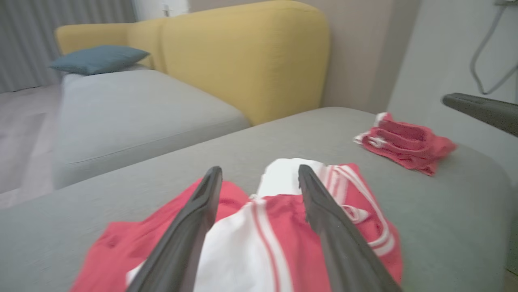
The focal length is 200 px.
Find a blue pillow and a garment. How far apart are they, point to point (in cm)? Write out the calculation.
Blue pillow: pixel (103, 59), depth ≈ 123.6 cm
Garment: pixel (402, 141), depth ≈ 37.1 cm
Difference across the image ≈ 140.9 cm
Depth difference = 123.6 − 37.1 = 86.5 cm
Total distance = √(difference across the image² + depth difference²) = √(140.9² + 86.5²) = 165.3 cm
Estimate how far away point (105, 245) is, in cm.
19.6
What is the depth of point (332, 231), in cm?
7.0
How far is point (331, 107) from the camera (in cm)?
70.3
